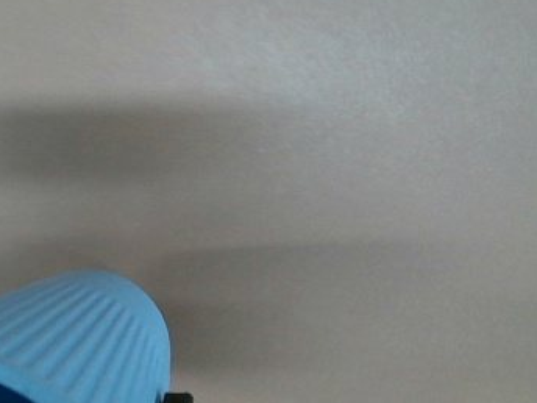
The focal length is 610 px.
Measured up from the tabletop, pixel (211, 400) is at 0cm.
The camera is 24cm above the tabletop.
